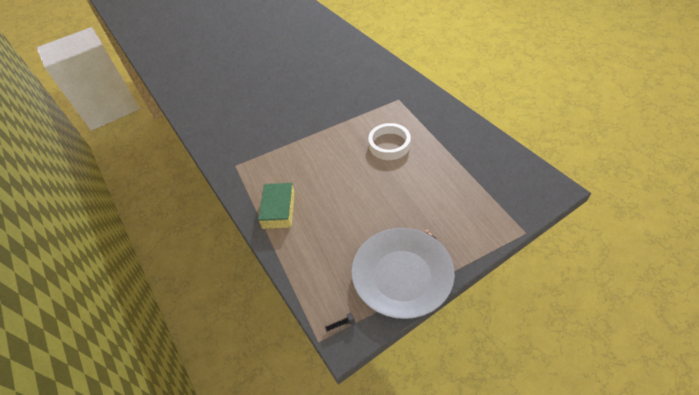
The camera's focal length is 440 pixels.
- What's the camera's distance to the bolt located at x=341, y=322? A rough figure will do. Answer in a sentence.
- The camera sees the bolt located at x=341, y=322 at a depth of 72 centimeters.
- How far into the scene is the surface at x=410, y=296, counting from the camera? A rough figure will do. Answer in a sentence.
- Measured from the camera, the surface at x=410, y=296 is 75 centimeters away.
- Distance to the surface at x=244, y=76 exceeds distance to the sponge located at x=277, y=206 by how much? A rough figure will do. Answer in a sentence.
- The surface at x=244, y=76 is farther from the camera than the sponge located at x=277, y=206 by 34 centimeters.
- Which one is deeper in the image, the surface at x=363, y=245 or the surface at x=462, y=300? Answer in a sentence.
- Of the surface at x=462, y=300 and the surface at x=363, y=245, the one sitting further away is the surface at x=462, y=300.
- which is nearer, the surface at x=421, y=310 or the surface at x=279, y=300
Answer in a sentence.
- Checking the surface at x=421, y=310 against the surface at x=279, y=300, the one with less depth is the surface at x=421, y=310.
- Camera distance of the plate located at x=403, y=272? A rough figure will do. Answer in a sentence.
- The range from the camera to the plate located at x=403, y=272 is 78 centimeters.
- Guess how far the surface at x=361, y=257 is from the lens. A rough figure will do. Answer in a sentence.
- The surface at x=361, y=257 is at a depth of 79 centimeters.
